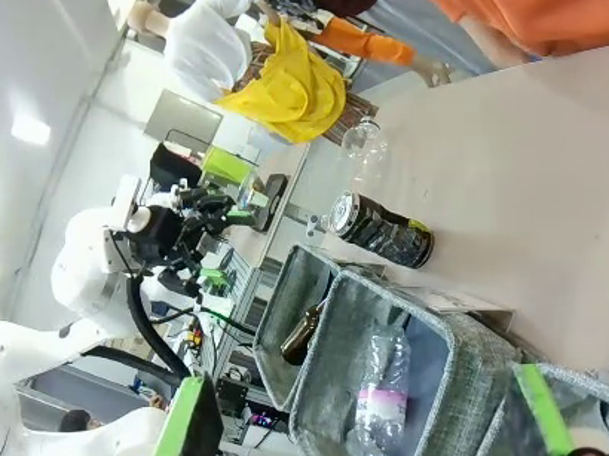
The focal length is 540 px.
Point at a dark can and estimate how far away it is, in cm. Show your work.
Position in the image: (361, 220)
Endpoints: (333, 208), (430, 254)
Apparent span = sqrt((430 - 333)**2 + (254 - 208)**2) = 107 px
Actual span ~ 13.7 cm
Distance from the camera = focal length * actual span / apparent span = 540 * 13.7 / 107 = 69.1 cm
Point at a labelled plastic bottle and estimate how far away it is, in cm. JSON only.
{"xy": [383, 391], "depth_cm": 57.4}
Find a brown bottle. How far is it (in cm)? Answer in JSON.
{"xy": [288, 351], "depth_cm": 89.3}
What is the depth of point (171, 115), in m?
5.452
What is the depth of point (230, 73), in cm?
235.0
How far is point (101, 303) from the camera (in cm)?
72.4
